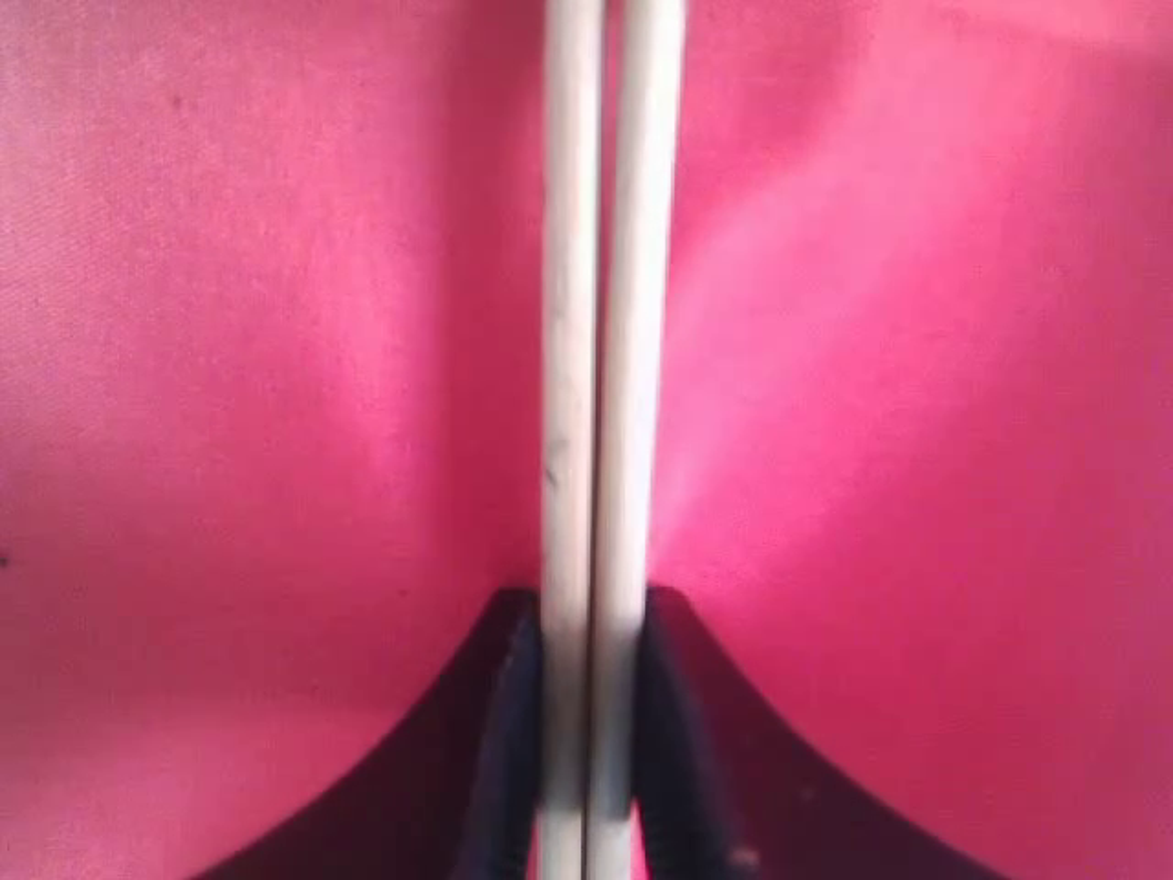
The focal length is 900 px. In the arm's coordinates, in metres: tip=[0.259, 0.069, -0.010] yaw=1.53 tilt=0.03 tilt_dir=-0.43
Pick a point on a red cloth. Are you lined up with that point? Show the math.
Red cloth: at (270, 202)
Going straight down, the gripper lands at: (594, 658)
Gap right in the image ≈ -0.037 m
Gap up in the image ≈ 0.059 m
Image right, in the arm's axes = (cos(yaw), sin(yaw)) = (cos(1.53), sin(1.53)) = (0.041, 0.999)
Image up, in the arm's axes = (-sin(yaw), cos(yaw)) = (-0.999, 0.041)
Move = gap right × image right + gap up × image up = -0.037 × (0.041, 0.999) + 0.059 × (-0.999, 0.041) = (-0.060, -0.035) m
Target = tip + move = (0.259, 0.069) + (-0.060, -0.035) = (0.199, 0.034) m
Distance to move = √((-0.060)² + (-0.035)²) = 0.069 m
Lined up (within 0.02 m)? 0.069 ≥ 0.02, so no
